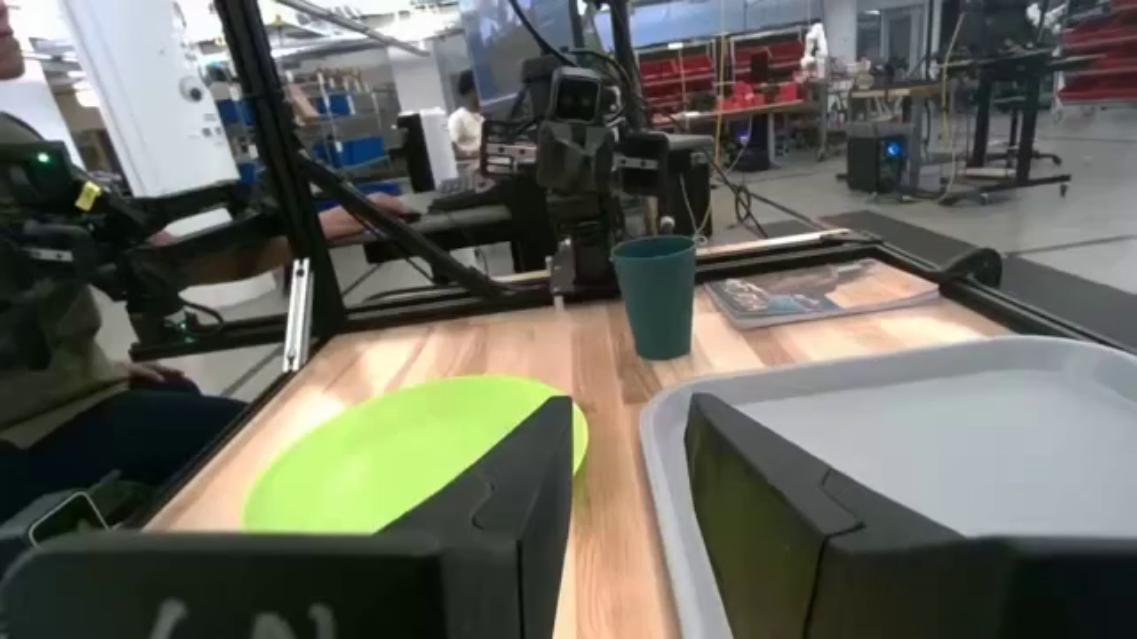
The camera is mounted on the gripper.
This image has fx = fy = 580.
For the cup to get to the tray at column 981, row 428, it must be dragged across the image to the right.
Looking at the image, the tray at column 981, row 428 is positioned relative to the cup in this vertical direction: down.
